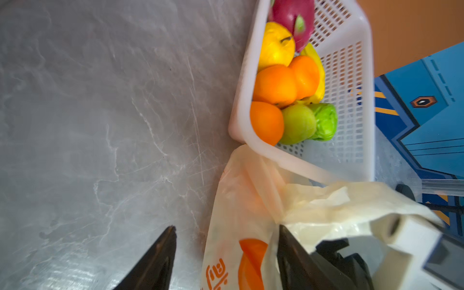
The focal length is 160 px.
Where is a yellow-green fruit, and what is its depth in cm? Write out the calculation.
Position in the image: (298, 115)
Edges: (297, 142), (300, 104)
Apparent span = √((300 − 297)² + (142 − 104)²) = 38 px
True span ≈ 5.9 cm
Depth = focal length × true span / apparent span = 160 × 5.9 / 38 = 24.8 cm
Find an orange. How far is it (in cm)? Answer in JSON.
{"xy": [266, 117], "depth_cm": 21.6}
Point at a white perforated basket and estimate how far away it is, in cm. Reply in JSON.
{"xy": [340, 158], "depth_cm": 29.8}
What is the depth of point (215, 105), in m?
0.265
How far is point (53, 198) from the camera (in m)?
0.167
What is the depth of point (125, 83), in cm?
21.2
